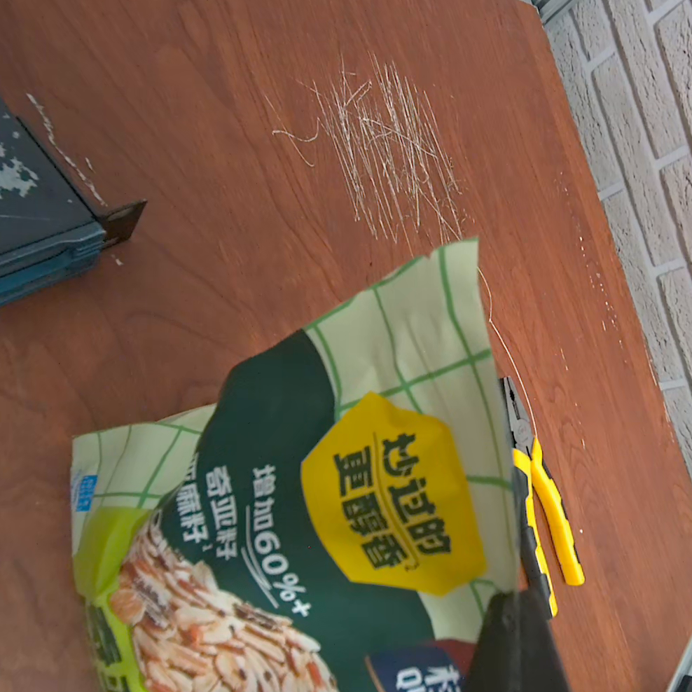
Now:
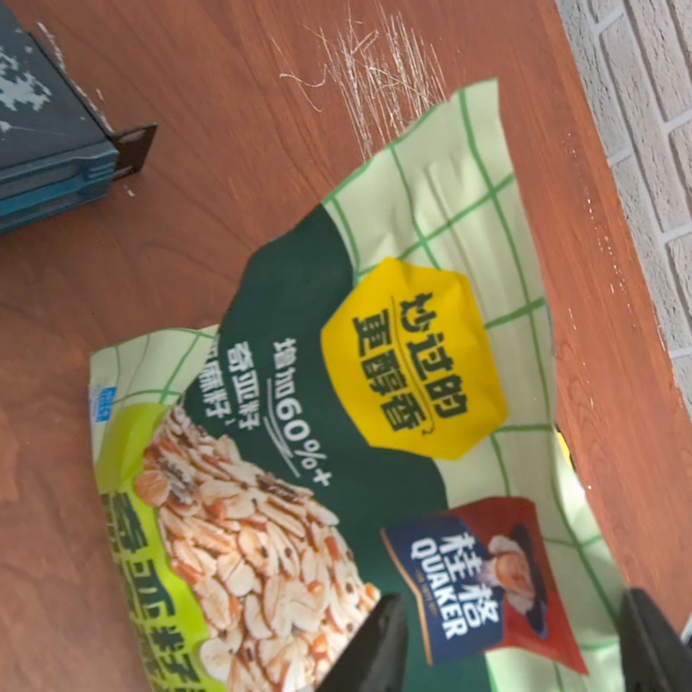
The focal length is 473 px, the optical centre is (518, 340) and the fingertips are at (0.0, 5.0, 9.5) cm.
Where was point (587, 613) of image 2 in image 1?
out of view
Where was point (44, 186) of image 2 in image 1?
[29, 266]
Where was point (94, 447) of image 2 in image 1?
[73, 537]
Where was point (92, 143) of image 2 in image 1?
[79, 225]
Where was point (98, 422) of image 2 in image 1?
[78, 511]
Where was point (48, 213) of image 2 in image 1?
[33, 290]
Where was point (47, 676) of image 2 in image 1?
out of view
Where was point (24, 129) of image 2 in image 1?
[10, 216]
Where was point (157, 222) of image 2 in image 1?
[145, 290]
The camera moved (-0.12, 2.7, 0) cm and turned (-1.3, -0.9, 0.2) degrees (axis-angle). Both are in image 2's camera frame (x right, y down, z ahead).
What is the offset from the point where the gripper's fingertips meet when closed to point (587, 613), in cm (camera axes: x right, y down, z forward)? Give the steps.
In image 1: out of view, so can't triangulate
Depth ≈ 9.5 cm
Right of the camera ≈ 1.4 cm
Down from the camera ≈ 5.2 cm
Offset = (right, down, depth) − fingertips = (1.4, 5.2, 9.5) − (0.0, 5.0, 9.5) = (1.4, 0.2, 0.0) cm
Would the fingertips close on that exact spot? yes
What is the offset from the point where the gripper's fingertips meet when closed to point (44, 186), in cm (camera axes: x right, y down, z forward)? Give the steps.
In image 1: (29, 266)
Lens distortion: small
With the camera's turn undone = (29, 266) rotated by (1.3, 0.9, -0.2) degrees = (42, 258)
Shift in y = 258 − 186 = 72 px
Pixels from centre = 258 − 340 = -82 px
Depth = (focal length × move down − pixels from centre × move ahead) / shift = (473 × 2.7 − (-82) × 0) / 72 = (1277.1 − 0) / 72 = 1277.1 / 72 = 17.7 cm
Right of the camera ≈ -17.8 cm
Down from the camera ≈ -5.5 cm
Offset = (right, down, depth) − fingertips = (-17.8, -5.5, 17.7) − (0.0, 5.0, 9.5) = (-17.8, -10.5, 8.2) cm
Would the fingertips close on that exact spot? no
